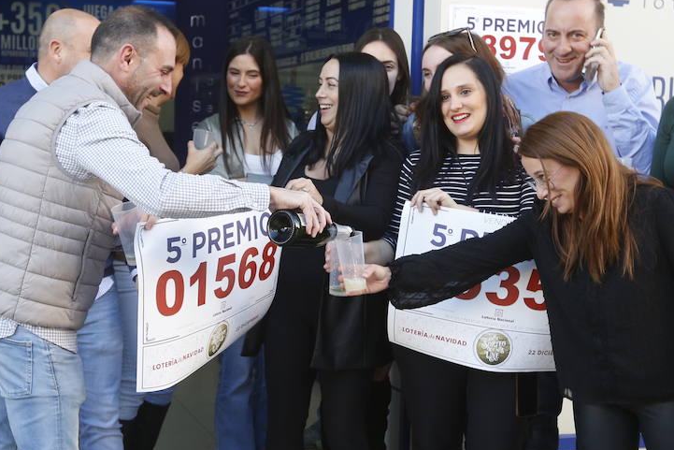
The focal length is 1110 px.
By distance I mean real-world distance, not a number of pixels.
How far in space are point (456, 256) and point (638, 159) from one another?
35.8 inches

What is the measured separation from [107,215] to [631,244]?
1380 mm

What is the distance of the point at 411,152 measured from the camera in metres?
3.69

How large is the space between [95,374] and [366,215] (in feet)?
3.25

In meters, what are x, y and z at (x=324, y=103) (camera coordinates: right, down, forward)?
(-0.04, -0.39, 3.55)

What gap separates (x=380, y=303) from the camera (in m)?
3.56

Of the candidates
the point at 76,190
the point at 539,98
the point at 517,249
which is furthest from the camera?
the point at 539,98

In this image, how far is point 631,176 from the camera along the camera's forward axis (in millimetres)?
3055

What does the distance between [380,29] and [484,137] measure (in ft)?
2.60

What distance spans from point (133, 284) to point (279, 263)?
2.17 ft

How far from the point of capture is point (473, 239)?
10.8 ft

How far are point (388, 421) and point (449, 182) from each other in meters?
1.34

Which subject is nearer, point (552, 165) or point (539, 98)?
point (552, 165)

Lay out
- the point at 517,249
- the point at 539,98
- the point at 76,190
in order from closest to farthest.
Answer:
the point at 76,190, the point at 517,249, the point at 539,98

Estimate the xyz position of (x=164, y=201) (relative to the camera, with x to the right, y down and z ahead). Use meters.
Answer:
(-0.41, -0.06, 2.62)

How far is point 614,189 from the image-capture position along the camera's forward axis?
117 inches

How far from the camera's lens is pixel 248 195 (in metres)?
2.75

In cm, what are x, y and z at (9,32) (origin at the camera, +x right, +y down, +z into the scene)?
(-251, -148, 844)

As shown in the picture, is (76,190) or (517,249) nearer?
(76,190)

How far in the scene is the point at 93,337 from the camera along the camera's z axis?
342 cm

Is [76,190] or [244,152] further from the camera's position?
[244,152]

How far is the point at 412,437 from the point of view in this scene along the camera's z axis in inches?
137

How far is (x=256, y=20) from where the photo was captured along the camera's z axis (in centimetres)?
778
